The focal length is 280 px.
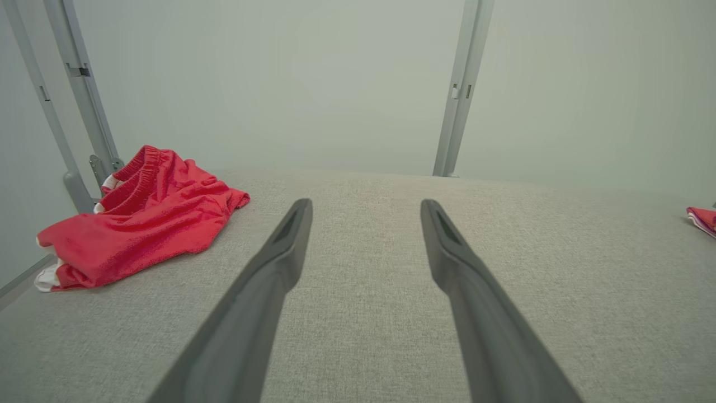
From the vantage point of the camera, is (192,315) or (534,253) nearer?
(192,315)

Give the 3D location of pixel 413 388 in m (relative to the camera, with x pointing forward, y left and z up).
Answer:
(0.193, -0.041, -0.141)

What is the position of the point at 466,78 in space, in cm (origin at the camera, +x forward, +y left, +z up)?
(71.9, -29.1, 30.4)

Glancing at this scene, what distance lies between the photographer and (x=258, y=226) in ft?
1.107

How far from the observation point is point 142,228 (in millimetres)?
281

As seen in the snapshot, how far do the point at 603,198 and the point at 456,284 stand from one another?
565 mm

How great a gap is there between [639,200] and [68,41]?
1355 millimetres

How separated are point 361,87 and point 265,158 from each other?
13.92 inches

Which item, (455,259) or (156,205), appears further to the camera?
(156,205)

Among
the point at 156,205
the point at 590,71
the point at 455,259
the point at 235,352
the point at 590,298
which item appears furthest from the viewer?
the point at 590,71

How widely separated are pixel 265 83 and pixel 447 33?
48.3 centimetres

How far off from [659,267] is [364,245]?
1.149 feet

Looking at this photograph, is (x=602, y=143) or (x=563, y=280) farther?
(x=602, y=143)

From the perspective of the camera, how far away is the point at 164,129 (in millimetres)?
795

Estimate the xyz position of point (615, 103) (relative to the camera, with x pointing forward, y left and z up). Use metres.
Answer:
(0.730, -0.720, 0.249)

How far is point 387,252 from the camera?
0.304 metres

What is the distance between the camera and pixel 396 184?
1.512 feet

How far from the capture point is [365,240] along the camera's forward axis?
0.320 m

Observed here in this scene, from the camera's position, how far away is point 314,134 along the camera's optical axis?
79.0 cm

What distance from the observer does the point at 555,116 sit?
756 millimetres

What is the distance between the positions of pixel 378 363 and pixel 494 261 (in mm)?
172

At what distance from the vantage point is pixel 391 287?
0.865ft

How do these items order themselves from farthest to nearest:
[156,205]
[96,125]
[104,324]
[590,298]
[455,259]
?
[96,125] > [156,205] > [590,298] > [104,324] > [455,259]
